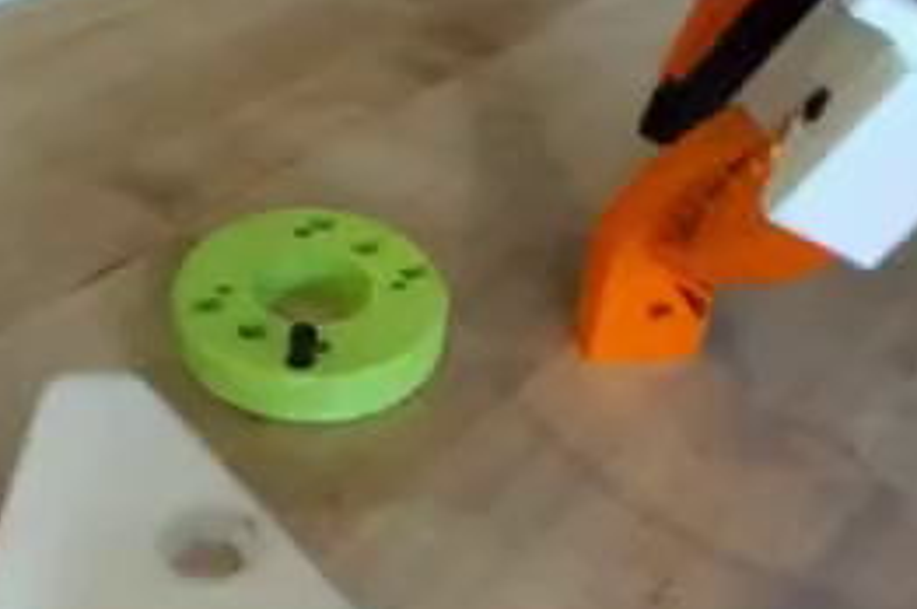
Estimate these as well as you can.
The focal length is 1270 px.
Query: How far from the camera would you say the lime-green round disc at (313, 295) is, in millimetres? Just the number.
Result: 429
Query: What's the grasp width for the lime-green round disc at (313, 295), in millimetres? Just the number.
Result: 86
